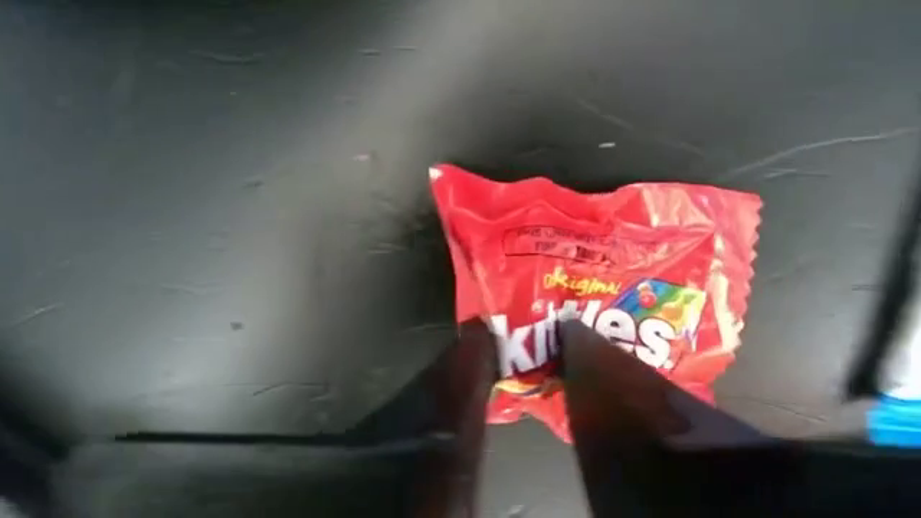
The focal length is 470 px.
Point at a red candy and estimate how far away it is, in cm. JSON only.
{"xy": [625, 259], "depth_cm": 9.6}
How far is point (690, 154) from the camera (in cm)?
10.4
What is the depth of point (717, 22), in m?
0.096
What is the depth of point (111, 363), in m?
0.119
